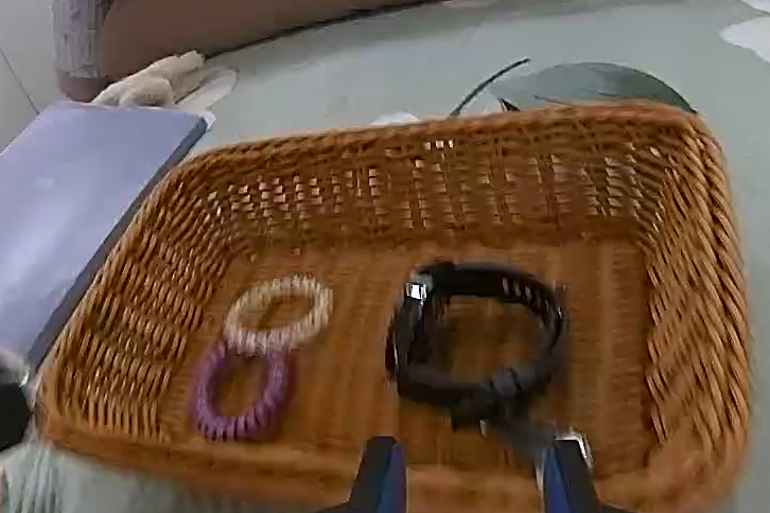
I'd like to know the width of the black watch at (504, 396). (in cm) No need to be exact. 6 cm
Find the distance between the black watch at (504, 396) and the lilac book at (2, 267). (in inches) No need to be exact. 15 in
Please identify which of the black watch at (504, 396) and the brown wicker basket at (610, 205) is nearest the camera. the black watch
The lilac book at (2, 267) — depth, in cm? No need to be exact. 37 cm
